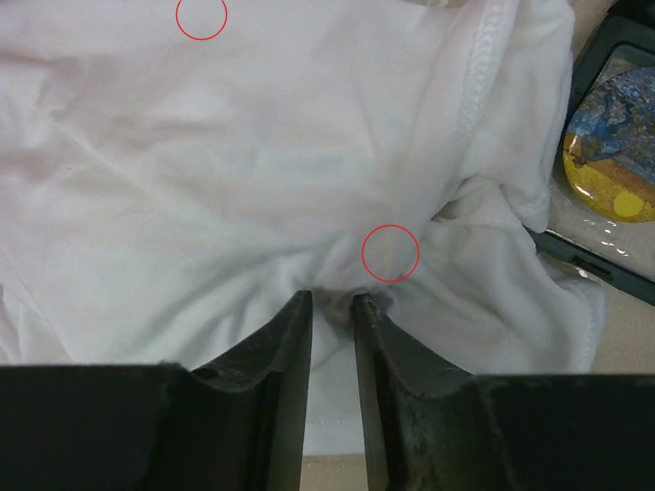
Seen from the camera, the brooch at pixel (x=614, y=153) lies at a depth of 11 cm.
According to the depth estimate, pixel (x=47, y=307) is 14 cm from the camera.
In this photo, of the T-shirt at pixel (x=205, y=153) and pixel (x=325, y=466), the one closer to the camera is the T-shirt at pixel (x=205, y=153).
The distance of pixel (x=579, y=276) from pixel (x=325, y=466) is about 13 cm.
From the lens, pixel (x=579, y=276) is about 13 cm away.
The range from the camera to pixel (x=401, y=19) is 13 cm.
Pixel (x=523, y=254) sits 12 cm from the camera.
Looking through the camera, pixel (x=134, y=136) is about 14 cm away.
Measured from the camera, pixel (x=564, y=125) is 12 cm away.
